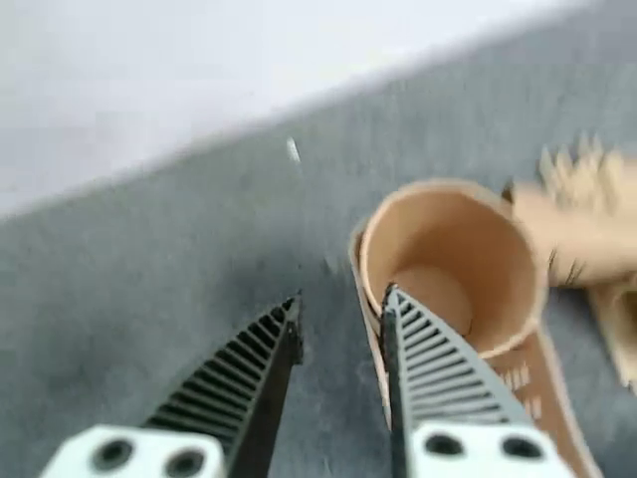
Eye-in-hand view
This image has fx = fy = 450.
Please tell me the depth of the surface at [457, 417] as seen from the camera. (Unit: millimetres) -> 82
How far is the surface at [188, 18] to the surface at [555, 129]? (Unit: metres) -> 0.335
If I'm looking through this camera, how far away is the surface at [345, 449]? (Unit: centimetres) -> 33.1
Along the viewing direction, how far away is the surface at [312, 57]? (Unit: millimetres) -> 453
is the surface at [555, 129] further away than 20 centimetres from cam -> yep
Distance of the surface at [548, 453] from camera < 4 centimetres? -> nope
